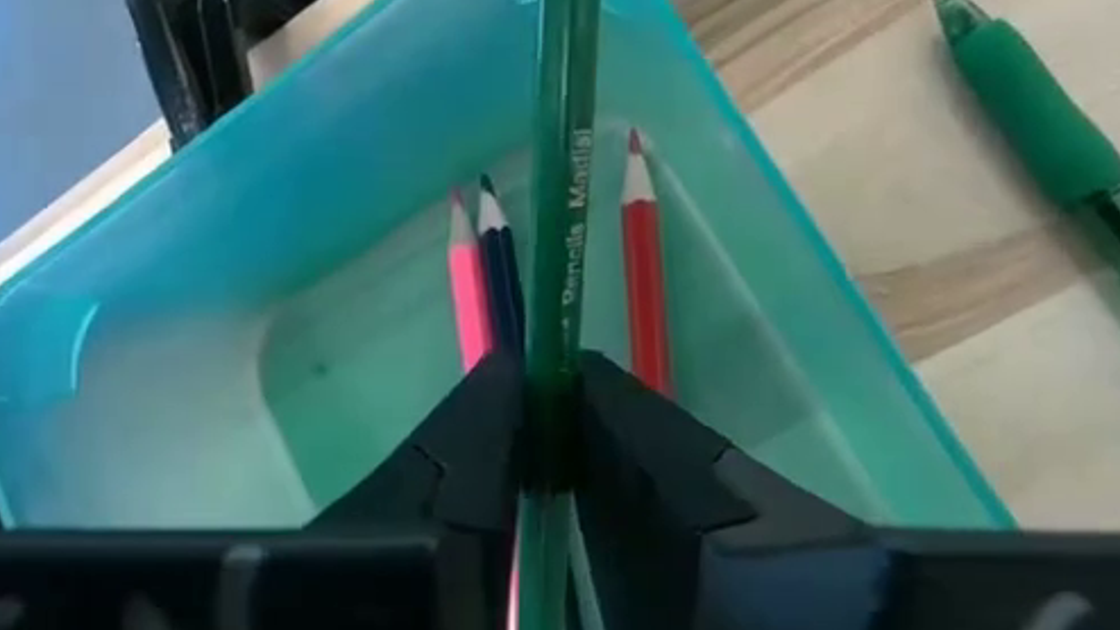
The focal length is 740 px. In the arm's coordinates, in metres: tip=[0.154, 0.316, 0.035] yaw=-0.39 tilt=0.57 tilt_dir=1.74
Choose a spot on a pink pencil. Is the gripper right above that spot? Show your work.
Pink pencil: pixel (472, 302)
Going straight down, the gripper lands at: (610, 378)
Error right in the picture ≈ -0.027 m
Error up in the picture ≈ 0.016 m
Picture right, in the arm's axes = (cos(yaw), sin(yaw)) = (cos(-0.39), sin(-0.39)) = (0.925, -0.380)
Picture up, in the arm's axes = (-sin(yaw), cos(yaw)) = (0.380, 0.925)
Move = error right · picture right + error up · picture up = -0.027 · (0.925, -0.380) + 0.016 · (0.380, 0.925) = (-0.019, 0.025) m
New position = tip + move = (0.154, 0.316) + (-0.019, 0.025) = (0.135, 0.341) m
Distance to move = √((-0.019)² + 0.025²) = 0.031 m
Lined up (within 0.02 m)? 0.031 ≥ 0.02, so no
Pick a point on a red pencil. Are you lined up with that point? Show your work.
Red pencil: pixel (640, 266)
Going straight down, the gripper lands at: (610, 378)
Error right in the picture ≈ 0.008 m
Error up in the picture ≈ 0.023 m
Picture right, in the arm's axes = (cos(yaw), sin(yaw)) = (cos(-0.39), sin(-0.39)) = (0.925, -0.380)
Picture up, in the arm's axes = (-sin(yaw), cos(yaw)) = (0.380, 0.925)
Move = error right · picture right + error up · picture up = 0.008 · (0.925, -0.380) + 0.023 · (0.380, 0.925) = (0.016, 0.018) m
New position = tip + move = (0.154, 0.316) + (0.016, 0.018) = (0.170, 0.334) m
Distance to move = √(0.016² + 0.018²) = 0.024 m
Lined up (within 0.02 m)? 0.024 ≥ 0.02, so no
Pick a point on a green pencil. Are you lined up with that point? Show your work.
Green pencil: pixel (563, 166)
Going straight down, the gripper lands at: (610, 378)
Error right in the picture ≈ 0.009 m (measured parallel to the ground, though from here the point appears left of the landing spot)
Error up in the picture ≈ 0.026 m
Picture right, in the arm's axes = (cos(yaw), sin(yaw)) = (cos(-0.39), sin(-0.39)) = (0.925, -0.380)
Picture up, in the arm's axes = (-sin(yaw), cos(yaw)) = (0.380, 0.925)
Move = error right · picture right + error up · picture up = 0.009 · (0.925, -0.380) + 0.026 · (0.380, 0.925) = (0.018, 0.021) m
New position = tip + move = (0.154, 0.316) + (0.018, 0.021) = (0.172, 0.337) m
Distance to move = √(0.018² + 0.021²) = 0.028 m
Lined up (within 0.02 m)? 0.028 ≥ 0.02, so no
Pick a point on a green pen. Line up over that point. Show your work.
Green pen: pixel (1062, 143)
Going straight down, the gripper lands at: (610, 378)
Error right in the picture ≈ 0.082 m
Error up in the picture ≈ 0.041 m
Picture right, in the arm's axes = (cos(yaw), sin(yaw)) = (cos(-0.39), sin(-0.39)) = (0.925, -0.380)
Picture up, in the arm's axes = (-sin(yaw), cos(yaw)) = (0.380, 0.925)
Move = error right · picture right + error up · picture up = 0.082 · (0.925, -0.380) + 0.041 · (0.380, 0.925) = (0.091, 0.007) m
New position = tip + move = (0.154, 0.316) + (0.091, 0.007) = (0.245, 0.323) m
Distance to move = √(0.091² + 0.007²) = 0.091 m
Lined up before moving (within 0.02 m)? 0.091 ≥ 0.02, so no
